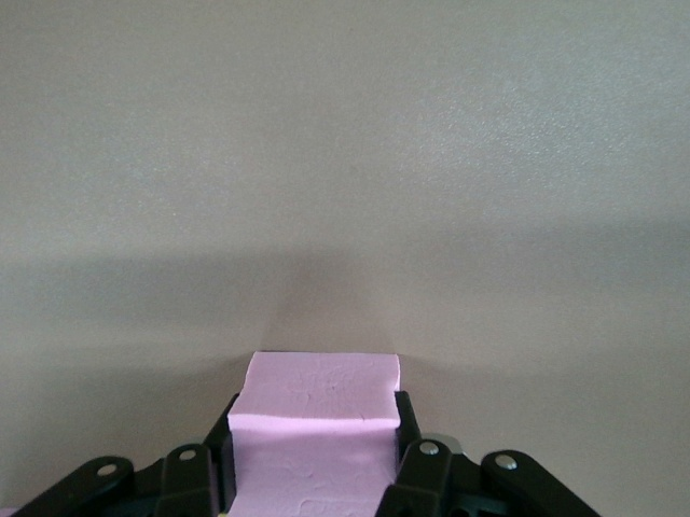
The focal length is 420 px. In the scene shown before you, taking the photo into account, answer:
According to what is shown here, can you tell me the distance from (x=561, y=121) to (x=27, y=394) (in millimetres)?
264

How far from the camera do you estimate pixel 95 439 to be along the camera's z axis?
0.192 meters

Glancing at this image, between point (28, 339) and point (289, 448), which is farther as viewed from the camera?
point (28, 339)

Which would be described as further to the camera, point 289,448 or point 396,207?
point 396,207

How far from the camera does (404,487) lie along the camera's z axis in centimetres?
9.2

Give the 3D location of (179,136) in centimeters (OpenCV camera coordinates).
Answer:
(-7.0, -5.2, 17.2)

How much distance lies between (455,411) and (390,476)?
0.227 feet

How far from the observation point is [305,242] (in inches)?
6.92

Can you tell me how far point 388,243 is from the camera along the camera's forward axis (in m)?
0.176

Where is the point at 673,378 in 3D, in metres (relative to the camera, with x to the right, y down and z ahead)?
(0.143, 0.052, 0.181)

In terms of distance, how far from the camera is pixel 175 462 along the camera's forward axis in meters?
0.110

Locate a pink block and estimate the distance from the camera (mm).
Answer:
(318,431), 125 mm

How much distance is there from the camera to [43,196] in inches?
7.02

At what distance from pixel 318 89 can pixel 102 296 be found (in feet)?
0.424

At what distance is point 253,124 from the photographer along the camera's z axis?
0.170 meters

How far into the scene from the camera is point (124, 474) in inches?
4.09

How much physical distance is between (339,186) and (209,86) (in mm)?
67
